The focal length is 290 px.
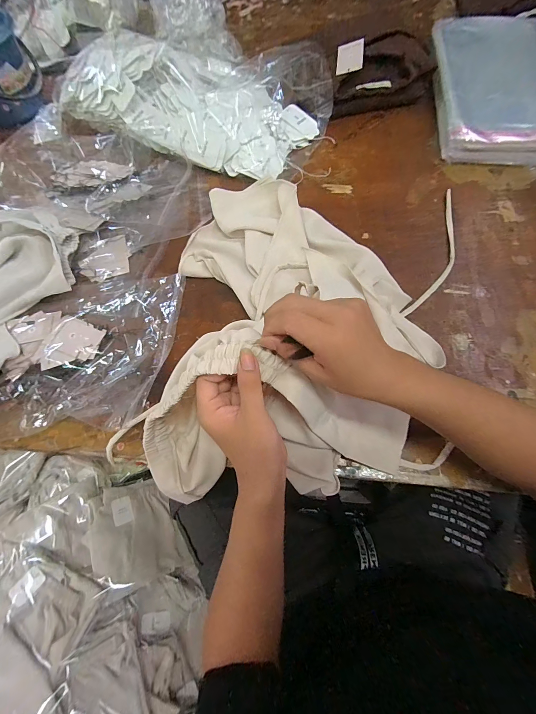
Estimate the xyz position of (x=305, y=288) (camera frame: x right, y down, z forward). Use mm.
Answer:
(50, -92, 389)

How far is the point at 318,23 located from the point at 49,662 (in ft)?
5.139

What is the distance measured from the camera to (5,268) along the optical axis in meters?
0.455

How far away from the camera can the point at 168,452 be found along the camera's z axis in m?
0.348

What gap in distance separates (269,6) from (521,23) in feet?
1.907

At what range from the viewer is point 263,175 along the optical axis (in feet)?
1.744

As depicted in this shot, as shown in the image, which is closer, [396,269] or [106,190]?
[396,269]

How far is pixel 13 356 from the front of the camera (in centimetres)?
42.0

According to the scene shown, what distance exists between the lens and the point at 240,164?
0.534 meters

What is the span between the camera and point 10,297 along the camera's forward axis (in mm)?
451

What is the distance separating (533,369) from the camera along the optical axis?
1.243 feet

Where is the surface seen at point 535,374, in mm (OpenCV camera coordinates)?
(349, 22, 377)

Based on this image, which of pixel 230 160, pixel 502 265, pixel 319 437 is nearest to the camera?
pixel 319 437

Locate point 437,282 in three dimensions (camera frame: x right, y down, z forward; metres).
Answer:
(0.254, -0.112, 0.433)

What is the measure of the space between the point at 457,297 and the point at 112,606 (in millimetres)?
992

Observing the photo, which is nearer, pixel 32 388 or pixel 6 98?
pixel 32 388

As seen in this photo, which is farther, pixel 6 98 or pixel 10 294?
pixel 6 98

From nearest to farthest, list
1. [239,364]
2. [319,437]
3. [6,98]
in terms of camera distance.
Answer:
[239,364] < [319,437] < [6,98]

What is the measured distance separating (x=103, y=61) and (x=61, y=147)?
171 mm

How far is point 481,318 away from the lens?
1.354 feet

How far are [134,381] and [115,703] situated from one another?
2.504 ft

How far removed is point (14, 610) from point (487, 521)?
39.51 inches

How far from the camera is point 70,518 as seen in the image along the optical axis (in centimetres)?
80.0
